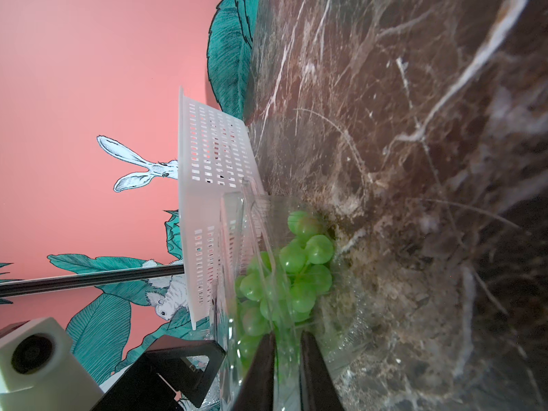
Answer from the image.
### How much is the distance from the spot at (304, 209) to the spot at (151, 328)? In cm, please.
90.5

### How much is the distance from the spot at (278, 59) to the spot at (288, 35)? In cm, please.
3.0

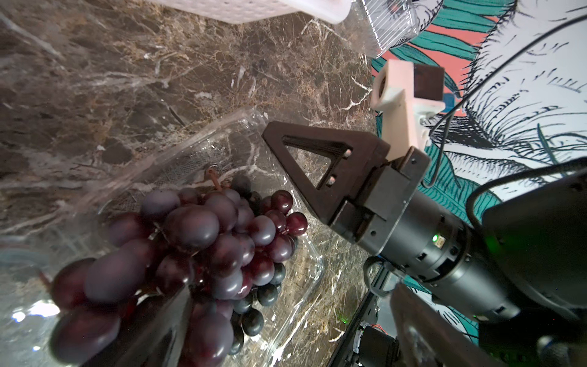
### How much is the distance from the spot at (446, 223) to the spot at (222, 49)? In cm, please.
22.5

### How much is the distance from the spot at (111, 126) to the spot at (324, 343)? In cm, please.
38.9

